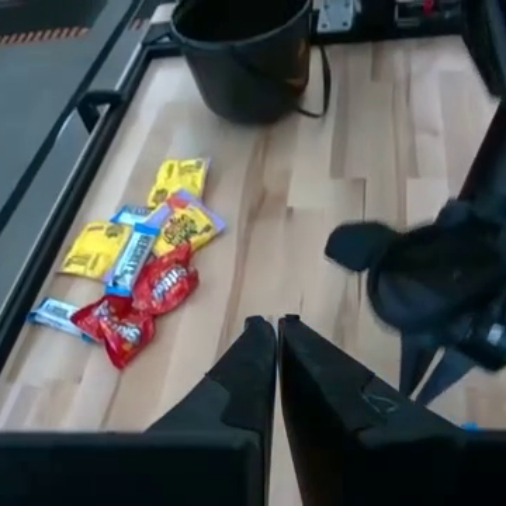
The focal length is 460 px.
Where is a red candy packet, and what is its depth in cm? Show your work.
Position in the image: (166, 286)
Edge pixels: (133, 300), (193, 268)
Span in the image = √((193 - 133)² + (300 - 268)²) = 68 px
Physical span ≈ 7.2 cm
Distance from the camera = focal length × physical span / span in the image = 460 × 7.2 / 68 = 48.7 cm
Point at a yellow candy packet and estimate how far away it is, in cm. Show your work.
Position in the image: (97, 246)
Edge pixels: (82, 276), (110, 223)
Span in the image = √((110 - 82)² + (276 - 223)²) = 60 px
Physical span ≈ 7.4 cm
Distance from the camera = focal length × physical span / span in the image = 460 × 7.4 / 60 = 56.7 cm
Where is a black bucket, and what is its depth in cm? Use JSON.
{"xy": [241, 89], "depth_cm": 55.0}
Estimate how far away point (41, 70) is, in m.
2.534
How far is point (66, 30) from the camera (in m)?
2.762
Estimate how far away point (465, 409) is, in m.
0.366
